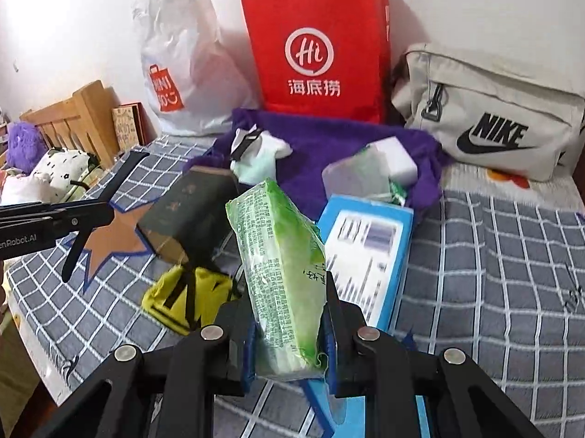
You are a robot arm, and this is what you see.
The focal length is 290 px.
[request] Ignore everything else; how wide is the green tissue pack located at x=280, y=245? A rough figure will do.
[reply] 29 mm
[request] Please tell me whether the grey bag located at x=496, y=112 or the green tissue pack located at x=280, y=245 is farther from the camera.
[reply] The grey bag
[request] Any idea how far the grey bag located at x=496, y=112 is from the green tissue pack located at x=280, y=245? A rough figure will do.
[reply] 412 mm
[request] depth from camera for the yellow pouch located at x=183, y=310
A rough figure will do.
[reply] 269 mm
